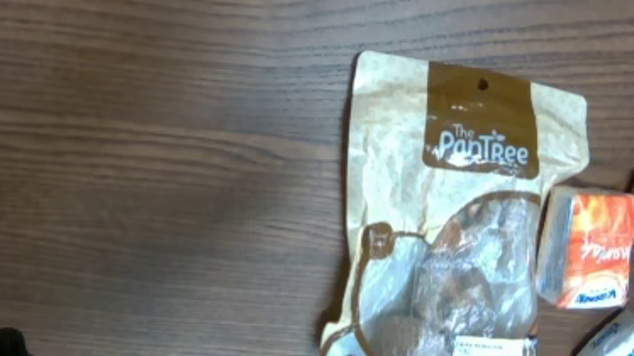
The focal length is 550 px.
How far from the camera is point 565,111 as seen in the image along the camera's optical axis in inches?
13.56

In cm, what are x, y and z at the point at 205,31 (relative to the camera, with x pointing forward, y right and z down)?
(31.9, -6.5, -8.6)

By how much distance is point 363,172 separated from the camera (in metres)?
0.327

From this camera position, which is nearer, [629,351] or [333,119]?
[333,119]

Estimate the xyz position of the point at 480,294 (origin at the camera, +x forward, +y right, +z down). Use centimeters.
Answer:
(33.8, 10.0, 7.1)

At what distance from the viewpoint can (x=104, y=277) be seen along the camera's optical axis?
33.4 centimetres

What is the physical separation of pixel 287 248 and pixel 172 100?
0.114 meters

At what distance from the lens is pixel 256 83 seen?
32.7cm

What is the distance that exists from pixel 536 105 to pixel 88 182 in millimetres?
273

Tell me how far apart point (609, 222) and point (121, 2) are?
31.8cm

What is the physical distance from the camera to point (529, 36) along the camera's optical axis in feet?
1.128

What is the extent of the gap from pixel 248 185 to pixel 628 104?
0.826 feet

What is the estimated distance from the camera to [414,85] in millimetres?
327

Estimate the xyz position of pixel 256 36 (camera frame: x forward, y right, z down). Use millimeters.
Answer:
(323, -36, -83)

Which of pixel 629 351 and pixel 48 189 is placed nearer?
pixel 48 189

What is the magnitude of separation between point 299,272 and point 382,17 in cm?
16.5

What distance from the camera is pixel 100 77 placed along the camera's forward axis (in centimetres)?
31.6

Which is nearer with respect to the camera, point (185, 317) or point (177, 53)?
point (177, 53)

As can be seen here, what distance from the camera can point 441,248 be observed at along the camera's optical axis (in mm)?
335

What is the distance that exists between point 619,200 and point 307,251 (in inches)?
7.63

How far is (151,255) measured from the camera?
335mm
